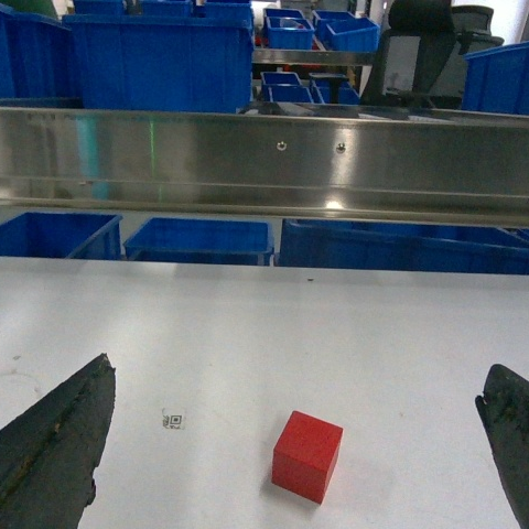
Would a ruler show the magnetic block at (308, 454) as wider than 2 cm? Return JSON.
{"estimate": true}
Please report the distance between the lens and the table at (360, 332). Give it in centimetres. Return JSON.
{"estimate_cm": 44.0}
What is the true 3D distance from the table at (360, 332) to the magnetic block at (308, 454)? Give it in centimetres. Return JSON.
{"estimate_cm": 18.8}
